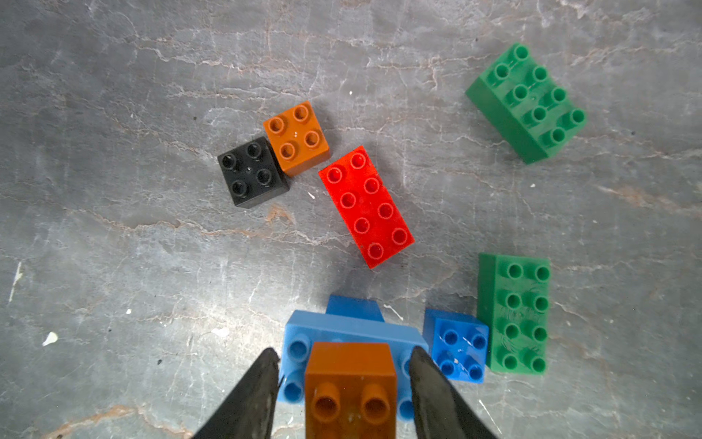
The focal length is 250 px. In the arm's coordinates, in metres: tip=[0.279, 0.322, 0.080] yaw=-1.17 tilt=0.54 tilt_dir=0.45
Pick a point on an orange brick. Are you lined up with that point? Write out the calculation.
Orange brick: at (349, 374)
Going straight down, the gripper lands at: (345, 358)
Gap right in the picture ≈ 0.001 m
Gap up in the picture ≈ 0.003 m
Picture right, in the arm's axes = (cos(yaw), sin(yaw)) = (cos(-1.17), sin(-1.17)) = (0.390, -0.921)
Picture up, in the arm's axes = (-sin(yaw), cos(yaw)) = (0.921, 0.390)
Move = gap right × picture right + gap up × picture up = 0.001 × (0.390, -0.921) + 0.003 × (0.921, 0.390) = (0.003, 0.000) m
Target = tip + move = (0.279, 0.322) + (0.003, 0.000) = (0.282, 0.322) m
Length of the move = √(0.003² + 0.000²) = 0.003 m
Lined up (within 0.02 m)? 0.003 < 0.02, so yes
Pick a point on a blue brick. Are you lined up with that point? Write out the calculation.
Blue brick: at (454, 333)
Going straight down, the gripper lands at: (345, 358)
Gap right in the picture ≈ 0.061 m
Gap up in the picture ≈ -0.006 m (measured parallel to the ground, though from here the point appears above the landing spot)
Picture right, in the arm's axes = (cos(yaw), sin(yaw)) = (cos(-1.17), sin(-1.17)) = (0.390, -0.921)
Picture up, in the arm's axes = (-sin(yaw), cos(yaw)) = (0.921, 0.390)
Move = gap right × picture right + gap up × picture up = 0.061 × (0.390, -0.921) + (-0.006) × (0.921, 0.390) = (0.018, -0.059) m
Target = tip + move = (0.279, 0.322) + (0.018, -0.059) = (0.297, 0.263) m
Length of the move = √(0.018² + (-0.059)²) = 0.062 m
Lined up (within 0.02 m)? 0.062 ≥ 0.02, so no
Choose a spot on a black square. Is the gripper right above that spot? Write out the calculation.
Black square: at (254, 177)
Going straight down, the gripper lands at: (345, 358)
Gap right in the picture ≈ -0.057 m
Gap up in the picture ≈ 0.077 m
Picture right, in the arm's axes = (cos(yaw), sin(yaw)) = (cos(-1.17), sin(-1.17)) = (0.390, -0.921)
Picture up, in the arm's axes = (-sin(yaw), cos(yaw)) = (0.921, 0.390)
Move = gap right × picture right + gap up × picture up = -0.057 × (0.390, -0.921) + 0.077 × (0.921, 0.390) = (0.049, 0.083) m
Target = tip + move = (0.279, 0.322) + (0.049, 0.083) = (0.328, 0.405) m
Length of the move = √(0.049² + 0.083²) = 0.096 m
Lined up (within 0.02 m)? 0.096 ≥ 0.02, so no
